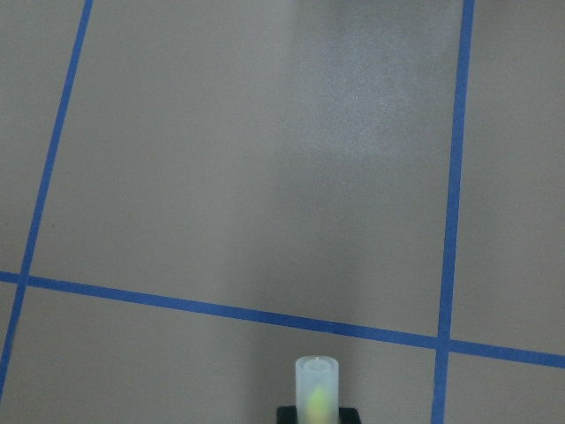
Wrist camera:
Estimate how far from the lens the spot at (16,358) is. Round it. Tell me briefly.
Around 39 cm.
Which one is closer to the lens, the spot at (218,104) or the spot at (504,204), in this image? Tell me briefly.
It's the spot at (504,204).
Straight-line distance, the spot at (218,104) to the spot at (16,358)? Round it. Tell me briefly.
~32 cm
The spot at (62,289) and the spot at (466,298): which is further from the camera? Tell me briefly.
Probably the spot at (62,289).
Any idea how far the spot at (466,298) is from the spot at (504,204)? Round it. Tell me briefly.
Looks like 9 cm.
